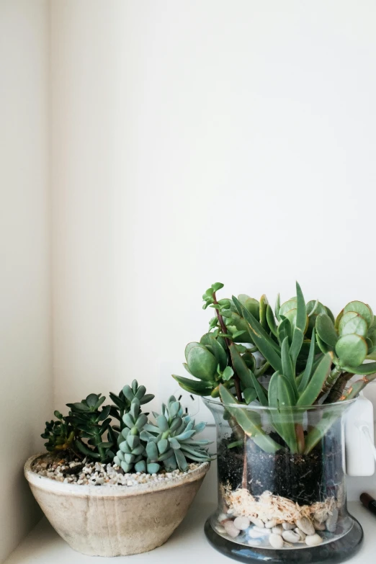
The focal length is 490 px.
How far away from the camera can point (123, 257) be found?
84 cm

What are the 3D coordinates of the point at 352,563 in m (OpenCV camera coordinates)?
(0.20, 0.35, 0.60)

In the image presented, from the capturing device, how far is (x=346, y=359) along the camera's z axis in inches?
23.3

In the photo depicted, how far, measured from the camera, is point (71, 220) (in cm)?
85

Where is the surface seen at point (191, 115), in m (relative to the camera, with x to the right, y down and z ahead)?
(0.01, -0.29, 0.85)

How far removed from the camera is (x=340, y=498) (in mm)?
631

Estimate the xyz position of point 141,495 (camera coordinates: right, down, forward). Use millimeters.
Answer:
(-56, 257, 596)

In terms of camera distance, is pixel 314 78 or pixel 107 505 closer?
pixel 107 505

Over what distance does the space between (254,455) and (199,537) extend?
7.1 inches

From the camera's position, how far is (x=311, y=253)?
823 mm

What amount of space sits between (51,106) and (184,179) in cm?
26

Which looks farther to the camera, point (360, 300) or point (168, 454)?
point (360, 300)

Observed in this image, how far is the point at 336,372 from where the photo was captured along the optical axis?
62 centimetres

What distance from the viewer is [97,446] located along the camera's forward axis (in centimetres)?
69

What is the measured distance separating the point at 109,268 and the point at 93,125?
25cm

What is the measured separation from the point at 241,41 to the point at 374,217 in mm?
374

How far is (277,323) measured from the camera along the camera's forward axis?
30.6 inches

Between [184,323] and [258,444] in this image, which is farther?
[184,323]

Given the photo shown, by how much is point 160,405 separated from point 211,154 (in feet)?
1.41

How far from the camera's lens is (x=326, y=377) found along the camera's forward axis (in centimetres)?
61

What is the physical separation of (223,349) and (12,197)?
363 mm
